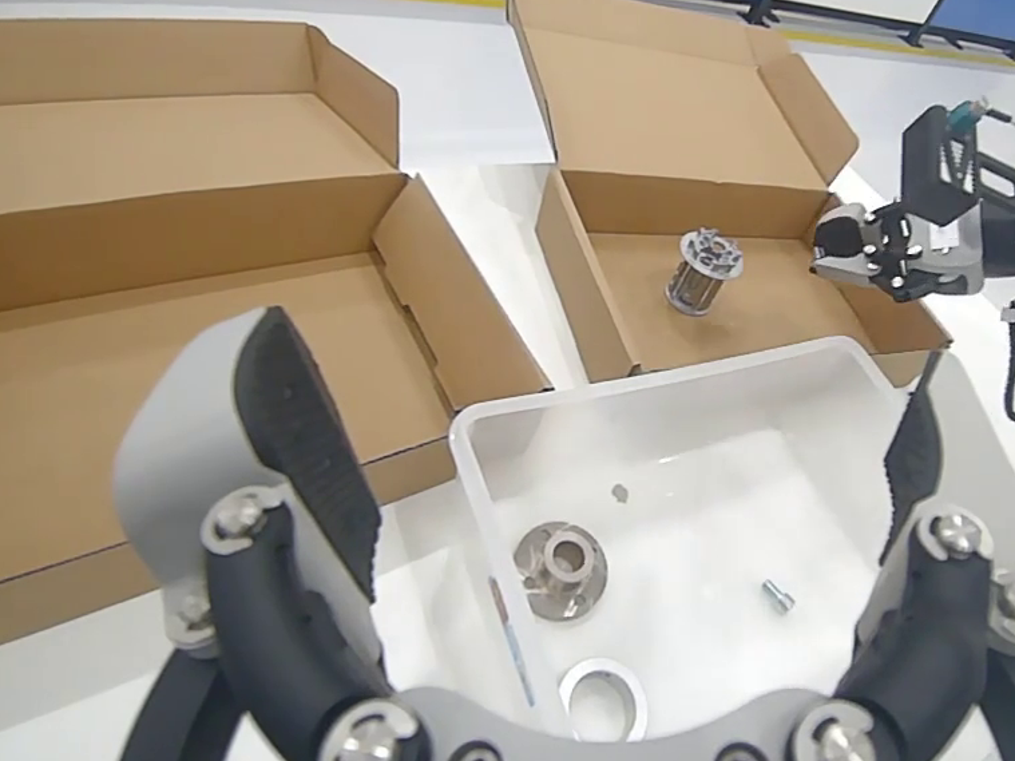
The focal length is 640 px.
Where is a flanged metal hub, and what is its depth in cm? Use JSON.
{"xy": [563, 569], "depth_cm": 38.0}
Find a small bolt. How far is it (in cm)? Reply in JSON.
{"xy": [774, 594], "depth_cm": 41.4}
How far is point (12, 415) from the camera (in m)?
0.344
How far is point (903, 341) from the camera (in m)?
0.584
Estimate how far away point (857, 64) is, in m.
2.862
